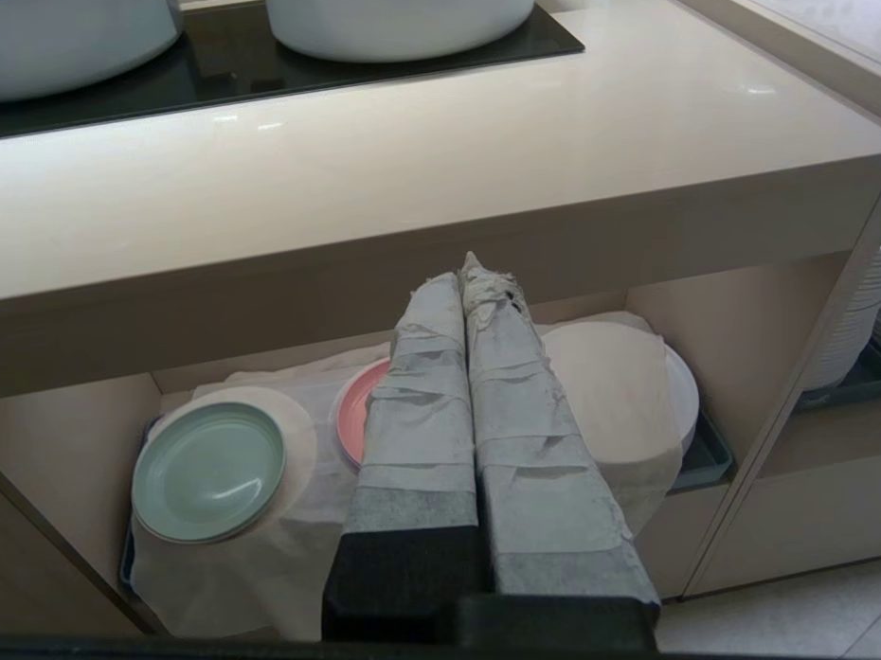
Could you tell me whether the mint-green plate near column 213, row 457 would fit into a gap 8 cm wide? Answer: No
